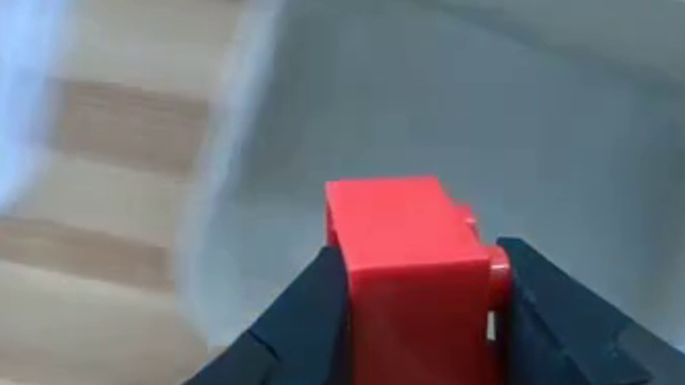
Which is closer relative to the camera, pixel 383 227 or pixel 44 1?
pixel 383 227

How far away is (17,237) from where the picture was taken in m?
0.254

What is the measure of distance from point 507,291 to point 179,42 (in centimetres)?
20.2

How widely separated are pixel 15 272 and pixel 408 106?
0.540 ft

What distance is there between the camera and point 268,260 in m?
0.268

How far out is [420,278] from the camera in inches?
3.42

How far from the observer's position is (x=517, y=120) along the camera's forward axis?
0.279m

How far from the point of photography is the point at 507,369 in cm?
8.6

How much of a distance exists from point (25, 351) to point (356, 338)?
0.692 ft

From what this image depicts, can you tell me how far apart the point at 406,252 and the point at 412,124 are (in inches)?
7.41

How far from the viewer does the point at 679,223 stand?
0.285 meters

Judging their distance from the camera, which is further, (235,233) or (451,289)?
(235,233)

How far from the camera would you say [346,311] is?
8.4 cm

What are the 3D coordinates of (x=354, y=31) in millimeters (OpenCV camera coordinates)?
(5, -65, 267)

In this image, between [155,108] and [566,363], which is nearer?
[566,363]

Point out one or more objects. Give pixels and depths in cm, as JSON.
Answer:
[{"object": "red block", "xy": [406, 309], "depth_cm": 8.8}, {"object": "white bin", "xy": [585, 138], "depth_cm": 28.5}]

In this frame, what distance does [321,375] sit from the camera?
6.6 cm

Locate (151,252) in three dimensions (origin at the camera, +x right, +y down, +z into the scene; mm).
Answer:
(-74, 23, 261)
